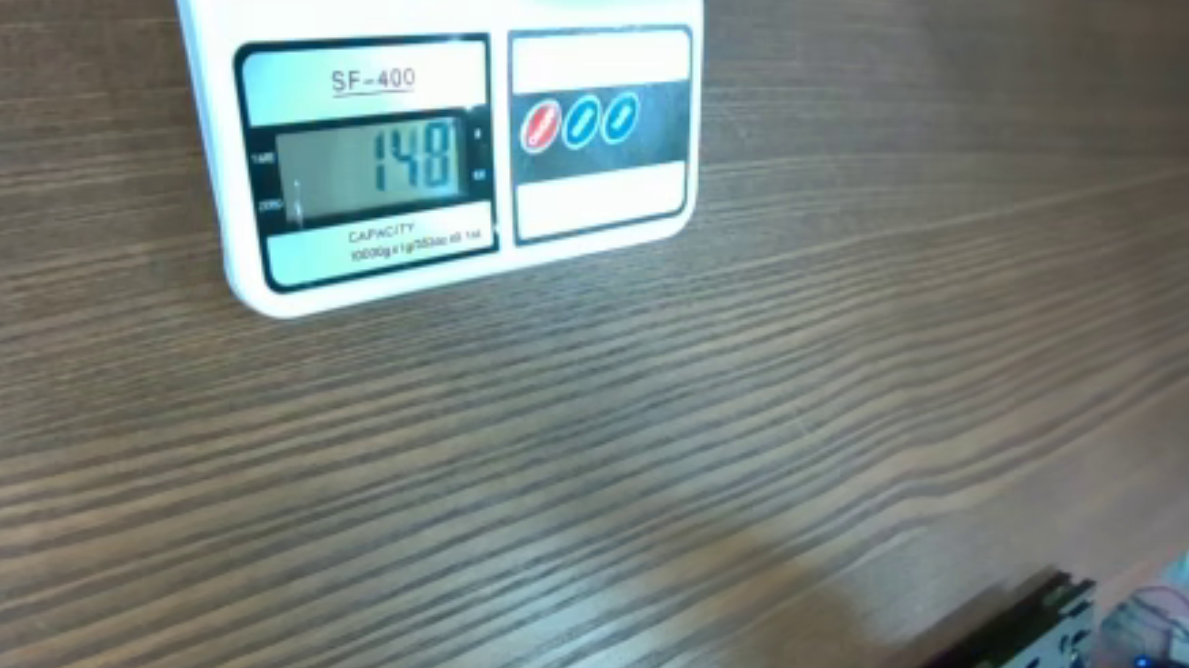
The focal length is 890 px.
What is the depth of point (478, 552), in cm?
27.9
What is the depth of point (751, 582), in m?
0.36
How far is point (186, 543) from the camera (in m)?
0.23
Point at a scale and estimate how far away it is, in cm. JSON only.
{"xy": [451, 96], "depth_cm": 22.0}
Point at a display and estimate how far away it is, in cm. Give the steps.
Location: (361, 167)
Opposite edges: (366, 126), (376, 208)
Apparent size = √((376 − 366)² + (208 − 126)²) = 83 px
Actual size ≈ 1.9 cm
Depth = focal length × actual size / apparent size = 890 × 1.9 / 83 = 20.4 cm
